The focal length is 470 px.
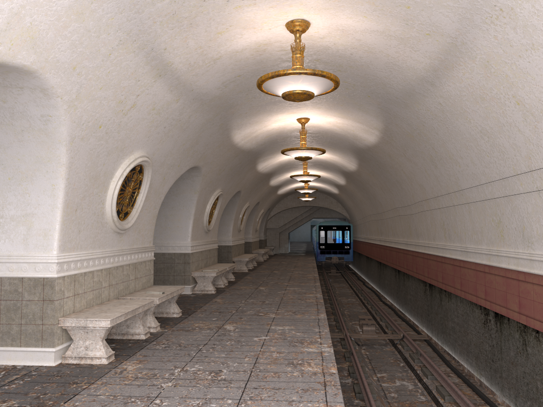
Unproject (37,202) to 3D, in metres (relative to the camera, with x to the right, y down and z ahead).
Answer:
(-2.64, -0.01, 5.31)

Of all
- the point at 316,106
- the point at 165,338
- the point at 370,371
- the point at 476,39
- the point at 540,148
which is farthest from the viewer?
the point at 316,106

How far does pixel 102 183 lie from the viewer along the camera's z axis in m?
6.13

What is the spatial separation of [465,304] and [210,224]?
705 centimetres

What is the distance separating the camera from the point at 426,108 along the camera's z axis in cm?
706

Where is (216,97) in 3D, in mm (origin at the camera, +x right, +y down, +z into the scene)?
(-878, -1693, 7524)

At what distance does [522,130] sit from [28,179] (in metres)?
5.51

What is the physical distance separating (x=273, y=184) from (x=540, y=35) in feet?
55.3

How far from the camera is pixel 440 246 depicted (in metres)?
9.75

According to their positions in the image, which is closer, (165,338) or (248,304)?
(165,338)

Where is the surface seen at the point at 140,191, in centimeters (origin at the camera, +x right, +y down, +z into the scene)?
(-207, -20, 743)

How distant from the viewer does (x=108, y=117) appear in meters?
5.50

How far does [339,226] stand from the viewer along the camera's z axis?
2799 cm

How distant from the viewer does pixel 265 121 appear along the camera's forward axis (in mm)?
10220

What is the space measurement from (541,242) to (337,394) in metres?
3.14

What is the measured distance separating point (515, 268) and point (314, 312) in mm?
3587

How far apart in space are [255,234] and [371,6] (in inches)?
791

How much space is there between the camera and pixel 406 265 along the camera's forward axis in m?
13.4

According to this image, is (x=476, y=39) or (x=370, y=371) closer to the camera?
(x=476, y=39)

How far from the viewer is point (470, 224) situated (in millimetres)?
7900

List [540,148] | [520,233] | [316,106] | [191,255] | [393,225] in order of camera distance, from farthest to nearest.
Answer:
1. [393,225]
2. [191,255]
3. [316,106]
4. [520,233]
5. [540,148]

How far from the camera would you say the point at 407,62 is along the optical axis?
6.09m

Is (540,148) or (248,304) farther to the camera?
(248,304)
